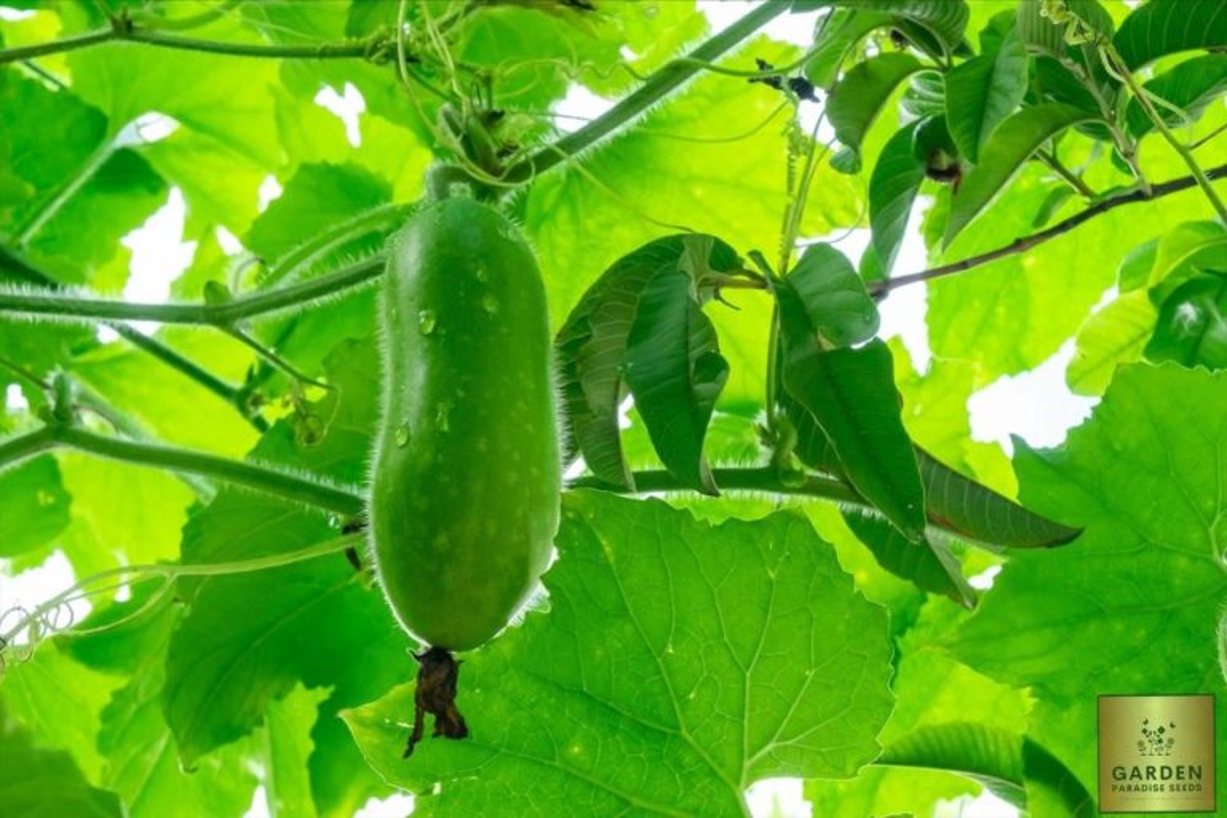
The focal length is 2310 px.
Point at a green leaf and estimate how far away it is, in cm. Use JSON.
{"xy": [657, 675], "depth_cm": 87.7}
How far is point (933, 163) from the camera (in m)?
0.961
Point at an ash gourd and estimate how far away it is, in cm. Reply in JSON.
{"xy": [462, 441], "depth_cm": 78.9}
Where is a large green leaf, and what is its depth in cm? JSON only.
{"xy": [289, 596], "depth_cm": 112.2}
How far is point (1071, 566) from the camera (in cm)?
94.8
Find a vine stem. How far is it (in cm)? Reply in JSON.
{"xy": [734, 483], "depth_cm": 96.0}
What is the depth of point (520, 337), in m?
0.829
